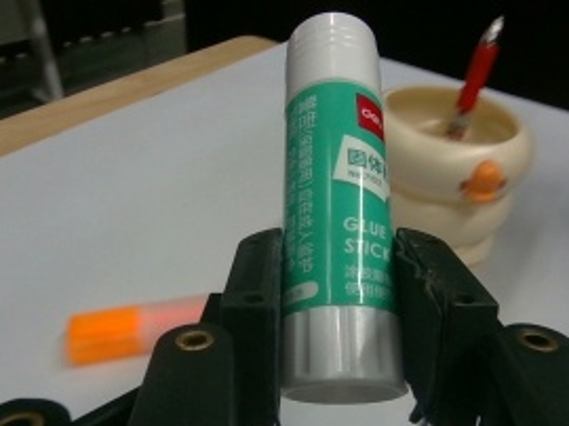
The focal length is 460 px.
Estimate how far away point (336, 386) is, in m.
0.076
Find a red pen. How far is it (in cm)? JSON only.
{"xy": [485, 49], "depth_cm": 27.1}
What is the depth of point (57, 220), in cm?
31.5
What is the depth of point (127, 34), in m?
2.333
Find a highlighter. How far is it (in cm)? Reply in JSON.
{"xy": [116, 332], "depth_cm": 23.2}
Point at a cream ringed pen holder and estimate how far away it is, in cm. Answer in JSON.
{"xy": [458, 178], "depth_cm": 23.7}
